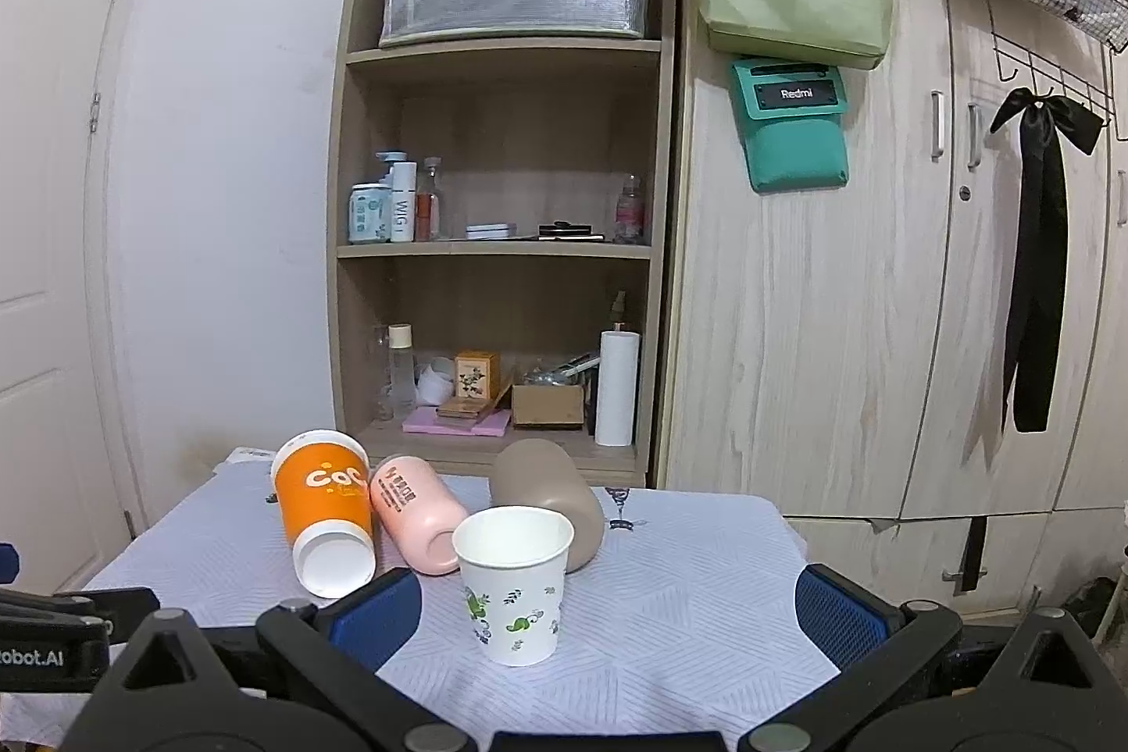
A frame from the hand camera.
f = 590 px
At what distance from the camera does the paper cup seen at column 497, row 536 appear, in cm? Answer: Roughly 35.1 cm.
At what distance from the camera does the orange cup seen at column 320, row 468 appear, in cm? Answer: Roughly 41.3 cm.
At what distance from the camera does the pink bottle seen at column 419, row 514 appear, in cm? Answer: Roughly 39.8 cm.
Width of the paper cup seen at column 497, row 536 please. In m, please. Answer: I'd put it at 0.058 m.
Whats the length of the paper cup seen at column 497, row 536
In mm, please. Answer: close to 98 mm
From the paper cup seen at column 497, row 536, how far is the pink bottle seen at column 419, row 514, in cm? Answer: Approximately 8.1 cm.
